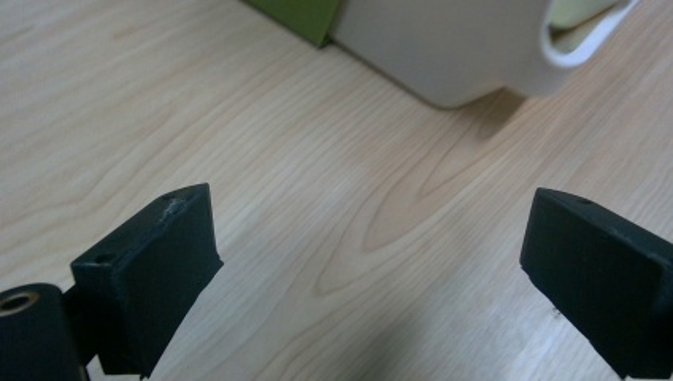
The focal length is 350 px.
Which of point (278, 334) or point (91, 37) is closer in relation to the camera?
point (278, 334)

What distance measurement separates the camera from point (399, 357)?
133mm

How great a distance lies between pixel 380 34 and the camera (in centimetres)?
18.5

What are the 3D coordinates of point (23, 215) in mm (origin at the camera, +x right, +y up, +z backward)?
(-153, -12, -167)

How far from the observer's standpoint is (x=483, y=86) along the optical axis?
0.552 ft

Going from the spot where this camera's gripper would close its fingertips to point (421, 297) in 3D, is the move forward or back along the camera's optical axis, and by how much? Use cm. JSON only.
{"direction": "forward", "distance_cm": 3.1}

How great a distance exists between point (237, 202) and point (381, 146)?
0.079 m

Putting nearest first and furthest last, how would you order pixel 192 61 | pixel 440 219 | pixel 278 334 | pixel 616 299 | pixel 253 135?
pixel 616 299 → pixel 278 334 → pixel 440 219 → pixel 253 135 → pixel 192 61

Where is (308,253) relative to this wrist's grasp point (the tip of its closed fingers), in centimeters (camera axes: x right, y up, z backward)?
(-2.2, -2.0, -4.1)

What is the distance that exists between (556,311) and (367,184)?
9.7 cm

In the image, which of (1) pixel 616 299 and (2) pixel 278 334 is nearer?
(1) pixel 616 299

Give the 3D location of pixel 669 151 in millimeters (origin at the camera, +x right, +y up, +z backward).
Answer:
(173, 20, -178)

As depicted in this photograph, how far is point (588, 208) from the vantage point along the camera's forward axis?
0.246ft

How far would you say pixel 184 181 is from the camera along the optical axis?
17.4 centimetres

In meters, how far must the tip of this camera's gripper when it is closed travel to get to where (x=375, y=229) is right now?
0.048

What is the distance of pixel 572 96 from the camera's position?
19.8 centimetres

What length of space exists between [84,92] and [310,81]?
137 mm

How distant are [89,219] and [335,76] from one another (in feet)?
0.496

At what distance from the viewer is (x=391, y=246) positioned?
0.509 ft

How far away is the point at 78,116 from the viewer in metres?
0.198

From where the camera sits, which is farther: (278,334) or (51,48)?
(51,48)

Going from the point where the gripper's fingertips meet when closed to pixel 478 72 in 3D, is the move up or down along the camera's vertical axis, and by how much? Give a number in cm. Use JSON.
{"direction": "up", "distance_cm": 6.4}

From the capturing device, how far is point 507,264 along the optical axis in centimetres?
15.0

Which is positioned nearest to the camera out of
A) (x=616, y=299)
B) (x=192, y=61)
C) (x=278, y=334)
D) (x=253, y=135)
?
(x=616, y=299)

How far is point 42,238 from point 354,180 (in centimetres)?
15.0

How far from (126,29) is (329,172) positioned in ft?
0.610

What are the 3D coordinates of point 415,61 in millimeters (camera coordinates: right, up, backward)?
(42, 69, -184)
